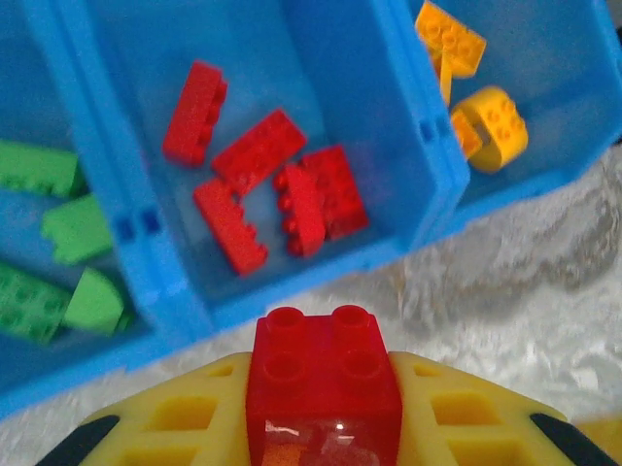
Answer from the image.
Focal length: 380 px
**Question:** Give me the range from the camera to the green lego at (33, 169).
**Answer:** Along the camera's viewing axis, the green lego at (33, 169) is 0.217 m out.

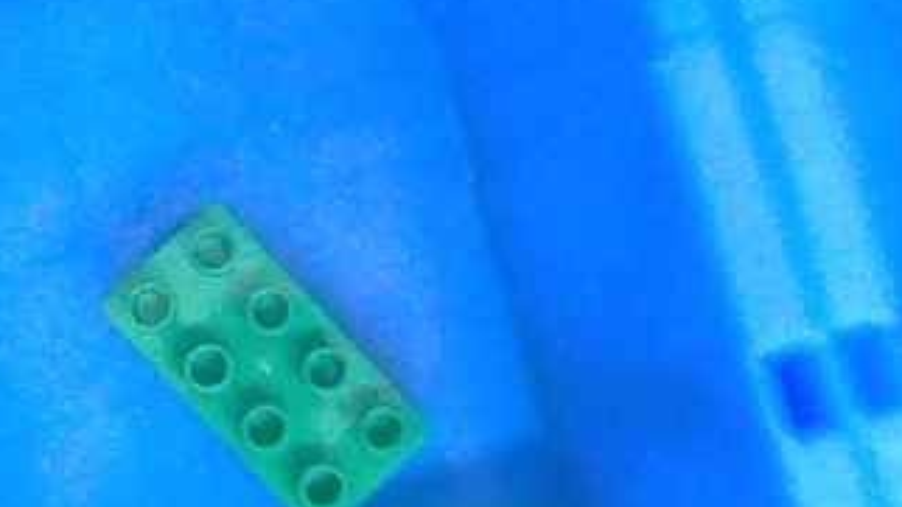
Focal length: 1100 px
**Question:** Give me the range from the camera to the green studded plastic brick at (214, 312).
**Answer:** Along the camera's viewing axis, the green studded plastic brick at (214, 312) is 0.218 m out.

